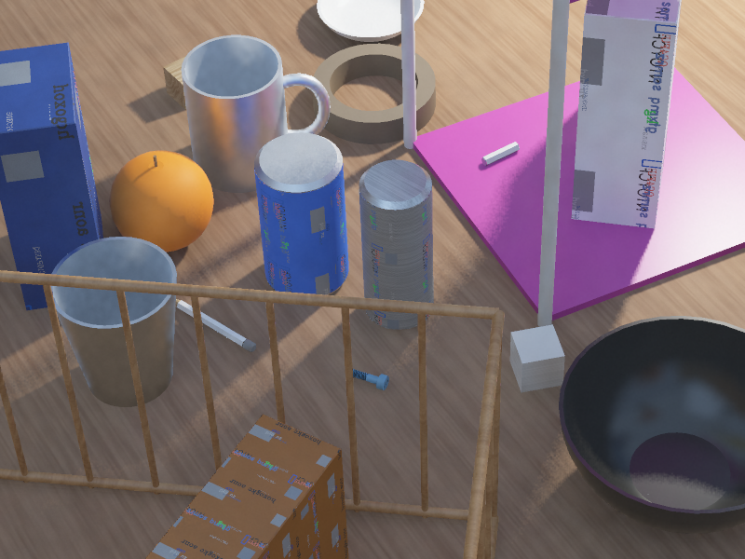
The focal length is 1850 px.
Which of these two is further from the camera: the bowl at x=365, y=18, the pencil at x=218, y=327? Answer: the bowl
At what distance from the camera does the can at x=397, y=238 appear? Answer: 4.4 feet
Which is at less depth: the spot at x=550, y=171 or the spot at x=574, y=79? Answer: the spot at x=550, y=171
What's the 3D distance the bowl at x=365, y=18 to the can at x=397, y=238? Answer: 1.3 feet
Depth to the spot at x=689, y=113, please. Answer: 5.2 feet
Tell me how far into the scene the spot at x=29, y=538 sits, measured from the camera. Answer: 4.2 feet
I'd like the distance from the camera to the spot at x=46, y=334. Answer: 4.7 feet
